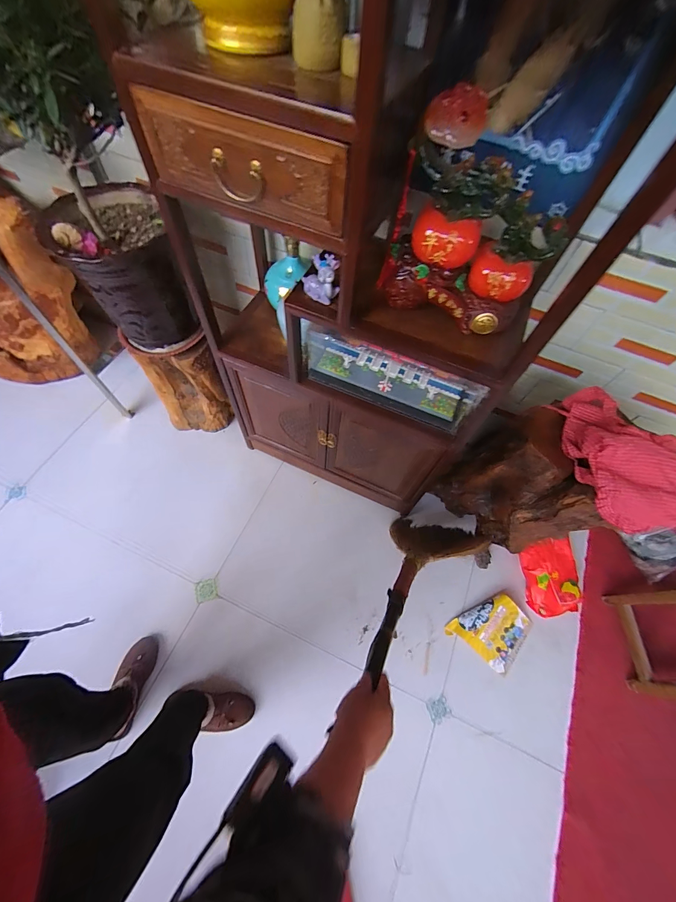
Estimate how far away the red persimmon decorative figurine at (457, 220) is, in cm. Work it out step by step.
Opposite edges: (478, 87), (395, 307)
Physical size ≈ 36.0 cm
Size in the image = √((478 - 395)² + (307 - 87)²) = 235 px
Focal length ≈ 340 px
Depth = focal length · physical size / size in the image = 340 · 36.0 / 235 = 52.1 cm
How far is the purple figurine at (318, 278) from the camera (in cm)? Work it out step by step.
Opposite edges: (322, 251), (322, 304)
Physical size ≈ 9.6 cm
Size in the image = 304 - 251 = 53 px
Depth = focal length · physical size / size in the image = 340 · 9.6 / 53 = 61.6 cm
